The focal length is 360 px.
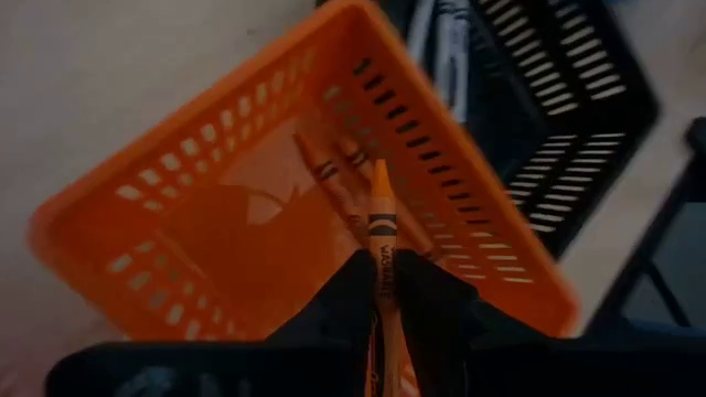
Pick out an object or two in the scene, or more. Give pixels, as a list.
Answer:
- orange tray (188, 165)
- orange crayon (381, 215)

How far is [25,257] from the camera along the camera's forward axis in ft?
0.411

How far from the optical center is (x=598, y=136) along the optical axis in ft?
0.615

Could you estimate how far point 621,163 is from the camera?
6.59 inches

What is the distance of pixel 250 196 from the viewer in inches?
6.02

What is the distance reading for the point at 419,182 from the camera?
0.499ft

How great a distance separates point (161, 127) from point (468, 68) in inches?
6.38

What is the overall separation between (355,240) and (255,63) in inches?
3.83

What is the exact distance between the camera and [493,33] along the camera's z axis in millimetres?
197

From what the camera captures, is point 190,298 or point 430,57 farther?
point 430,57

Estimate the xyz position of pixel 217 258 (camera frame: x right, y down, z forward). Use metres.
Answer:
(-0.057, 0.023, 0.148)

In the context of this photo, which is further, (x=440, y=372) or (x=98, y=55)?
(x=98, y=55)

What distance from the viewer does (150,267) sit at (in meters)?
0.120

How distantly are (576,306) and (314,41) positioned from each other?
0.144m

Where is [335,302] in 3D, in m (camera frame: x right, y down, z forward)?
(-0.004, 0.019, 0.068)

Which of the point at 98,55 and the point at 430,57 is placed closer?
the point at 98,55

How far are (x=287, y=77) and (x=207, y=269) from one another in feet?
0.274

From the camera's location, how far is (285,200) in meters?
0.158
